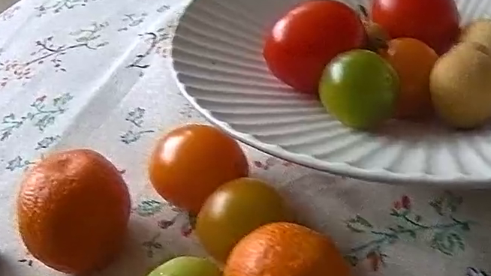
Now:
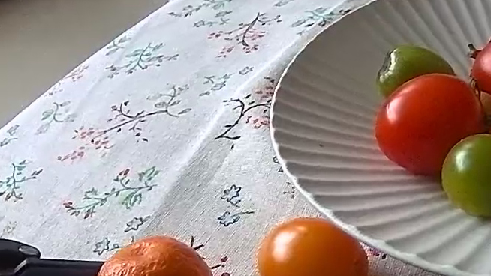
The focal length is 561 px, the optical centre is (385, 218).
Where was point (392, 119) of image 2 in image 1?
[278, 38]
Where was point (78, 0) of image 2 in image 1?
out of view
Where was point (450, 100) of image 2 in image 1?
[336, 22]
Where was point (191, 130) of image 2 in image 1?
[106, 60]
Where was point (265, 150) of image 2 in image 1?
[169, 75]
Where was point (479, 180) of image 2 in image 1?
[351, 88]
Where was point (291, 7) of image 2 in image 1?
out of view
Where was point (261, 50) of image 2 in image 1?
out of view
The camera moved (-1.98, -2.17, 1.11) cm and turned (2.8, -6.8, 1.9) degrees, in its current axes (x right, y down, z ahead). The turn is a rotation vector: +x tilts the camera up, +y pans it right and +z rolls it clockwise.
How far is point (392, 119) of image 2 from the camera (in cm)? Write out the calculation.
Same point in image 1: (278, 38)
Lens distortion: too large to triangulate
Depth by eye ≈ 19.1 cm
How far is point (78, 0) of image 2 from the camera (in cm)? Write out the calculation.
Same point in image 1: out of view, so can't triangulate
Depth by eye ≈ 147.9 cm
